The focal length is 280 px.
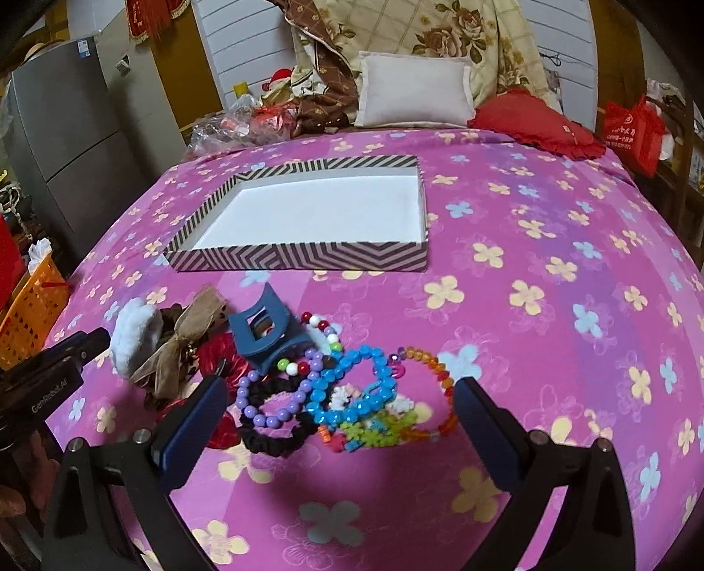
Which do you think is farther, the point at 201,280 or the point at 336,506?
the point at 201,280

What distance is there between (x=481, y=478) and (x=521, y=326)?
0.420 feet

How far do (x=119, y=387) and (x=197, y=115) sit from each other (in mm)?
1430

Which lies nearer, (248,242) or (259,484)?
(259,484)

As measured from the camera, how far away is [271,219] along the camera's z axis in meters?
0.369

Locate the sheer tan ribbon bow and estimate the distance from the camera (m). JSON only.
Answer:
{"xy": [181, 347], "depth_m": 0.204}

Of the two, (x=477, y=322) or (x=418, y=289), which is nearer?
(x=477, y=322)

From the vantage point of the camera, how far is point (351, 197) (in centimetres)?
37.6

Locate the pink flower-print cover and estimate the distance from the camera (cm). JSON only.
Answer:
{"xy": [550, 306], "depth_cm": 20.4}

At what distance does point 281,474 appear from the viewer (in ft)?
0.479

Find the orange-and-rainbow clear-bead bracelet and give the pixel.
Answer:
(442, 377)

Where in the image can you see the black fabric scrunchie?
[278, 435]

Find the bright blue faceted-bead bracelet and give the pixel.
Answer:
(359, 382)

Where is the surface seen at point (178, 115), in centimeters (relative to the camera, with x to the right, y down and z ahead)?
(-91.8, -95.1, 104.8)

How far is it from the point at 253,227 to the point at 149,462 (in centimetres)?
35.4

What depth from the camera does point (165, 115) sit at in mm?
1093

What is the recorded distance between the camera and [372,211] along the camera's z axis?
344mm

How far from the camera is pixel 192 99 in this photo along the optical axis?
982mm

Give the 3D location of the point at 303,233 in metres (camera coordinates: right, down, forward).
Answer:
(-0.060, -0.065, 0.331)

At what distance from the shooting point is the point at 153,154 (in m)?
1.277

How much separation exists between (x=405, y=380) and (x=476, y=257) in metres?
0.154

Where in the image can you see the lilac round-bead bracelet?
(269,396)

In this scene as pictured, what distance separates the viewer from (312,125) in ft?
2.733
